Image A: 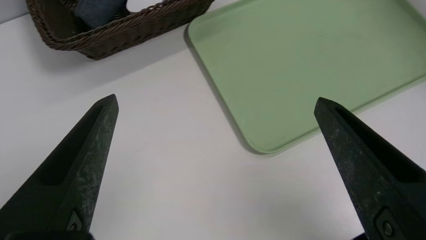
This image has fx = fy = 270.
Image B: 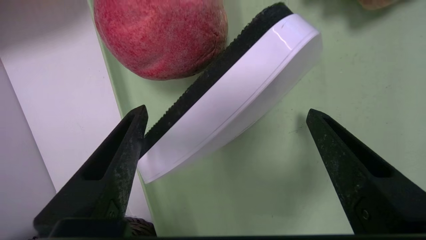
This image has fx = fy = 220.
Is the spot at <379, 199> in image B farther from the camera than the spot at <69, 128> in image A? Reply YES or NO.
NO
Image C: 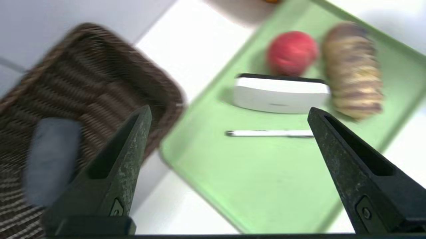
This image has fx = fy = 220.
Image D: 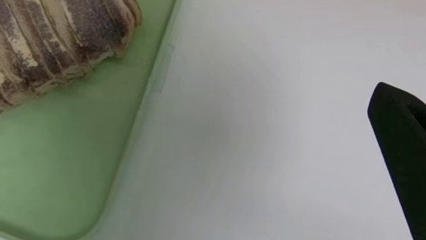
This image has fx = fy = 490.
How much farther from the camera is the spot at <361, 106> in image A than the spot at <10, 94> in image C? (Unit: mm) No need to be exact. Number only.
151
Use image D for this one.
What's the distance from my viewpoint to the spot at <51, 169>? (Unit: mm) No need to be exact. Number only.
282
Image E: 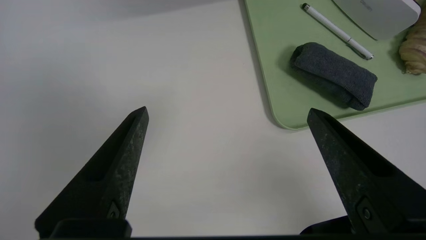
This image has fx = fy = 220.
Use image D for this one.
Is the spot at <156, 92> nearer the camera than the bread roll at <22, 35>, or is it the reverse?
bread roll at <22, 35>
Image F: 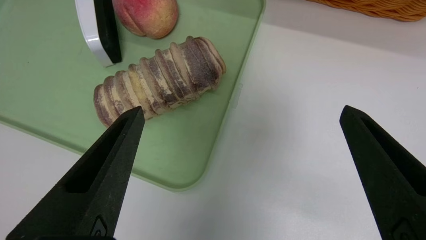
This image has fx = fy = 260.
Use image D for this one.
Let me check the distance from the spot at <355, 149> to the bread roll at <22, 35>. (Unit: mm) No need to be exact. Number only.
197
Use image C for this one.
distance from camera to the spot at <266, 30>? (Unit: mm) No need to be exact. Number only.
376
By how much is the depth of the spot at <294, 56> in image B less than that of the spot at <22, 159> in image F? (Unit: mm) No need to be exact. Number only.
240
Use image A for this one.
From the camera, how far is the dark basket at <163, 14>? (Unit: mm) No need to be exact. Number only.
380
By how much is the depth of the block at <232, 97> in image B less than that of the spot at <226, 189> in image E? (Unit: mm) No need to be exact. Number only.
218
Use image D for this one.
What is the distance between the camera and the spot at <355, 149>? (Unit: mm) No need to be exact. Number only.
290
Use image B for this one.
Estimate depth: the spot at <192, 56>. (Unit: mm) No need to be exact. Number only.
110
